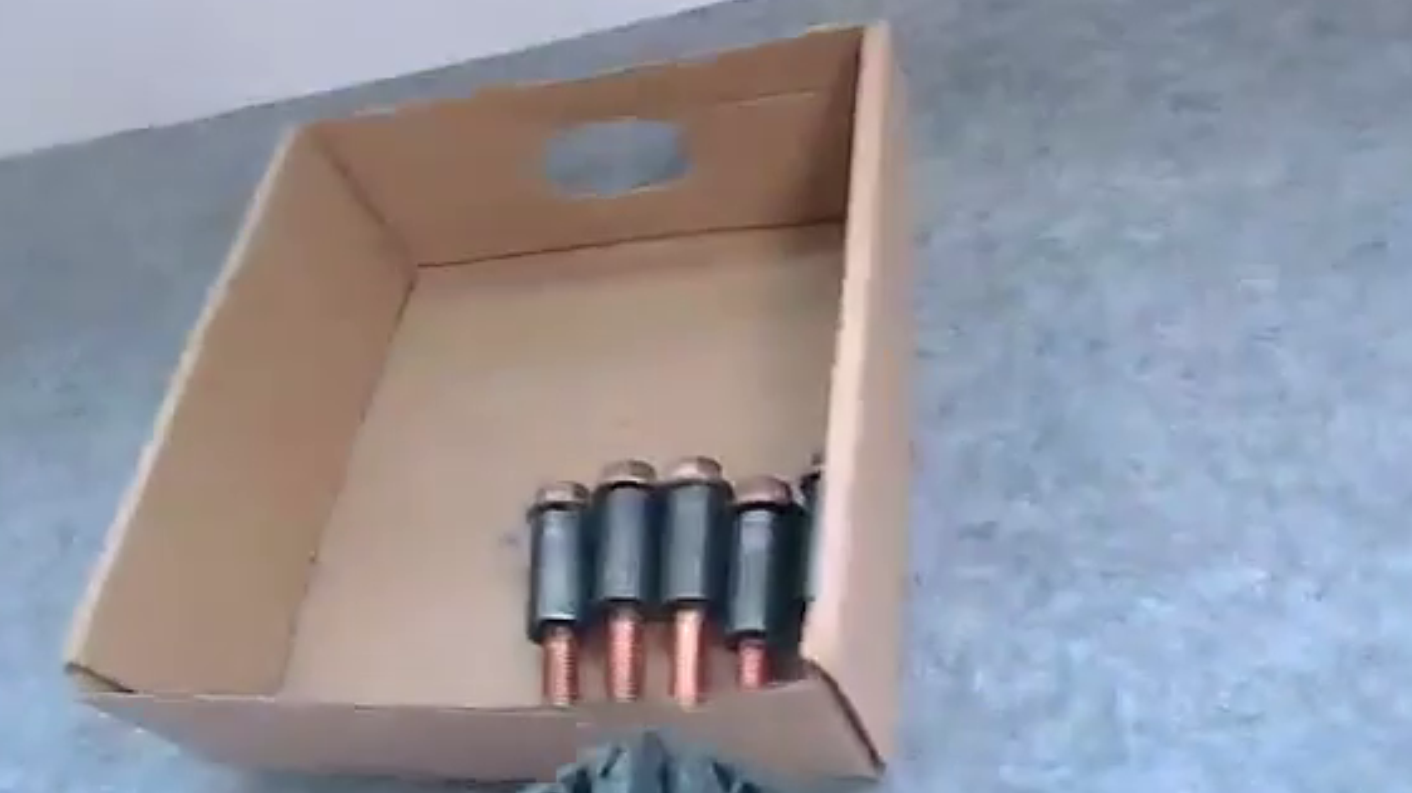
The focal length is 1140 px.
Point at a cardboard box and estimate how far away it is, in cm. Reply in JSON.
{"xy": [436, 333], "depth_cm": 38.0}
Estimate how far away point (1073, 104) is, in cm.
34.2
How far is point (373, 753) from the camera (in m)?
0.28
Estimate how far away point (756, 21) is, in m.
0.42
